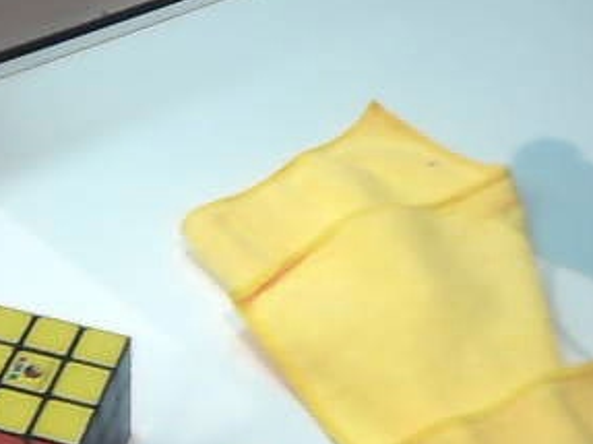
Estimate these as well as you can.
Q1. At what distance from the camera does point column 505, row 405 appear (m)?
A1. 0.382 m

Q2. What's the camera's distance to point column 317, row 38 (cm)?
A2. 65.6 cm

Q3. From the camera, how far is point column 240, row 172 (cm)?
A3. 52.6 cm

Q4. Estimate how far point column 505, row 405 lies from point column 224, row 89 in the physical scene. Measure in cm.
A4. 29.0 cm

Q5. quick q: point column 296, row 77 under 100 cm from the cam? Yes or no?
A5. Yes

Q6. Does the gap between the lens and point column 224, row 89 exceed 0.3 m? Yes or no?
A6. Yes

